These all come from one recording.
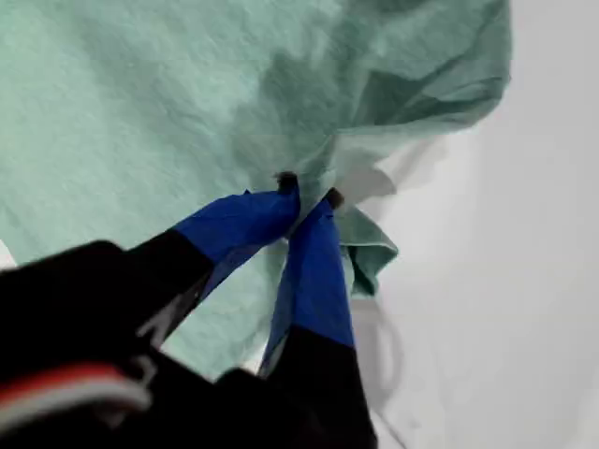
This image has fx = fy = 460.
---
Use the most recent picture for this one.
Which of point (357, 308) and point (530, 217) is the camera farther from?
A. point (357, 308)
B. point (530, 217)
A. point (357, 308)
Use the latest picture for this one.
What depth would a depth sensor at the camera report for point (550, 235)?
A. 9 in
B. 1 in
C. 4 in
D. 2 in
A. 9 in
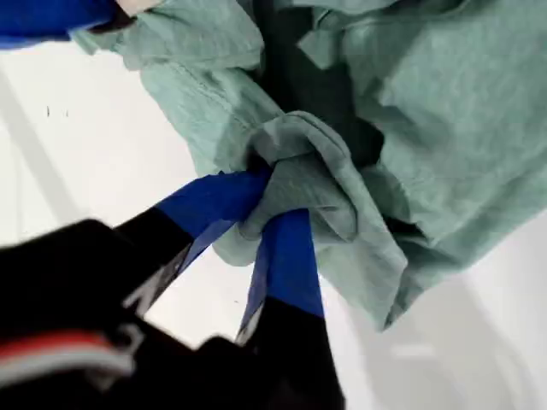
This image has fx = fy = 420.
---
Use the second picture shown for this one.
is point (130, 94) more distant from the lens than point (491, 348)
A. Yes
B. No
A. Yes
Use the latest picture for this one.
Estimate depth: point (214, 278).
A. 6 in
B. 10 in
B. 10 in
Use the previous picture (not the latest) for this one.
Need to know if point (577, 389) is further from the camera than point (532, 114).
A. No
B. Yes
B. Yes
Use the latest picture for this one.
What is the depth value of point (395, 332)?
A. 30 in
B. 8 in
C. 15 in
B. 8 in
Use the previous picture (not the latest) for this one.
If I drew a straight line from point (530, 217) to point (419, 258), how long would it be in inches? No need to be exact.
2 in
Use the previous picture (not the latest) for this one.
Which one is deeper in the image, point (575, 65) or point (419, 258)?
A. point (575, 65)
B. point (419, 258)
B. point (419, 258)
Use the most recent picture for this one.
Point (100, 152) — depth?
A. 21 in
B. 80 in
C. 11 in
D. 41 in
C. 11 in
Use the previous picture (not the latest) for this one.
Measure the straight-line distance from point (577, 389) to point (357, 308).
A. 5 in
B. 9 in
A. 5 in
